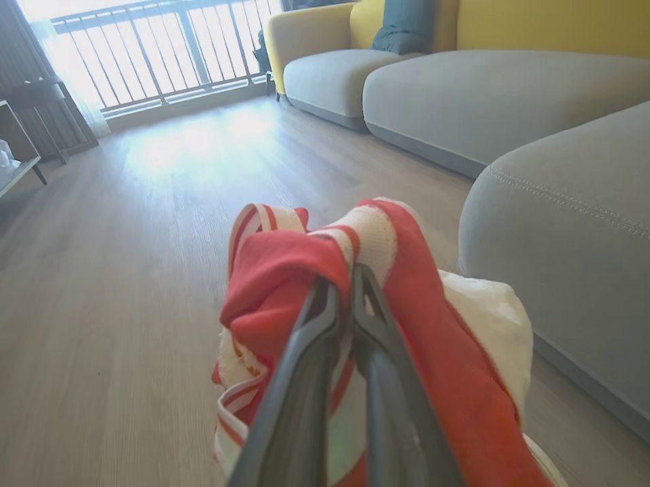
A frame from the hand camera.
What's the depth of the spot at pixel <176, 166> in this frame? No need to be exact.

About 1.9 m.

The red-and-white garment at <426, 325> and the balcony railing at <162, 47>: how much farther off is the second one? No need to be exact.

About 2.8 m.

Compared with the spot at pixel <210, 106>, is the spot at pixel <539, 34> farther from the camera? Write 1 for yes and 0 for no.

0

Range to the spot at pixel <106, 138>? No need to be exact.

About 2.8 m.

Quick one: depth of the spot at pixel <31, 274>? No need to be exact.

About 1.2 m.

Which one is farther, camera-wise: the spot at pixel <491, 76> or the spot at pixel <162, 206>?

The spot at pixel <162, 206>.

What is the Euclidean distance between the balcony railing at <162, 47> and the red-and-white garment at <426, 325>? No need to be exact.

About 3.6 m.

